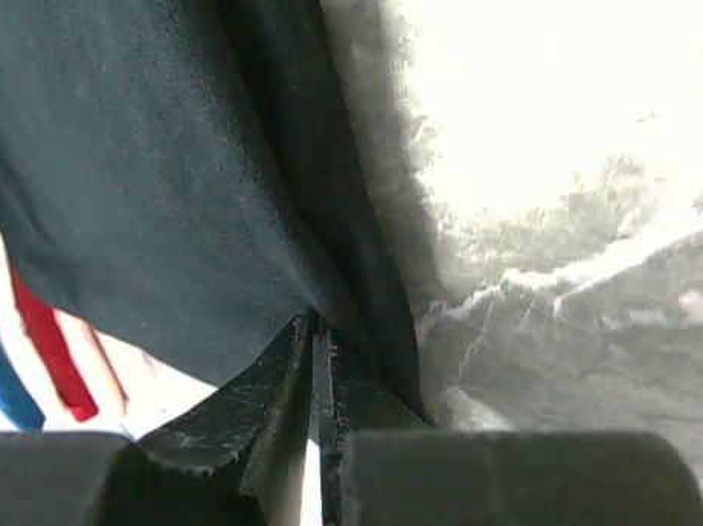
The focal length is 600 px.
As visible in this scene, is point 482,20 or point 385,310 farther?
point 385,310

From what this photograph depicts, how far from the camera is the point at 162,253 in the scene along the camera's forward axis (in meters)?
0.183

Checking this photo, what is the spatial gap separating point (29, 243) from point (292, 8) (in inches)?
9.23

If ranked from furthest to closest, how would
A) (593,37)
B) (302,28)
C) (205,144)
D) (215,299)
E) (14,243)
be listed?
(14,243) → (215,299) → (205,144) → (302,28) → (593,37)

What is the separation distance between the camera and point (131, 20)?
0.124 meters

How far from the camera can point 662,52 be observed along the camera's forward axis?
0.070 metres

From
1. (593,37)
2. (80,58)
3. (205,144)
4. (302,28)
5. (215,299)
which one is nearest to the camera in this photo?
(593,37)

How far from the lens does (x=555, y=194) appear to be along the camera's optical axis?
91 millimetres

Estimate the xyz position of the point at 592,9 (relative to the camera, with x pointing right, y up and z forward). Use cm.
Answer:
(3.0, 3.1, 7.3)

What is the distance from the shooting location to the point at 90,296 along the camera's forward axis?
26.7 centimetres

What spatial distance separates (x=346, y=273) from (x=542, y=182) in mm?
48

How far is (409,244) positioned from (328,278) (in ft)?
0.060

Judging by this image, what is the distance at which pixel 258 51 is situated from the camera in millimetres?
111

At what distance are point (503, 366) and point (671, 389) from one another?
3.4 centimetres

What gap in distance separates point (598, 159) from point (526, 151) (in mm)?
11

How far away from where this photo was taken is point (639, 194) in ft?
0.265

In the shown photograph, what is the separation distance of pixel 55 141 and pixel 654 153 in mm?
189

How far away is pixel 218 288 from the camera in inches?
6.72

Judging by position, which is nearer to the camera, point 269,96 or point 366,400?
point 366,400

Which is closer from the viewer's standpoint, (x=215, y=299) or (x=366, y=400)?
(x=366, y=400)

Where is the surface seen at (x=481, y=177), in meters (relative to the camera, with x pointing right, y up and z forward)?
(0.022, 0.014, 0.101)

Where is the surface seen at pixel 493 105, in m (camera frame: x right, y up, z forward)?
(0.022, 0.024, 0.092)

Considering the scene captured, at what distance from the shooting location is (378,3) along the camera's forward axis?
0.324ft
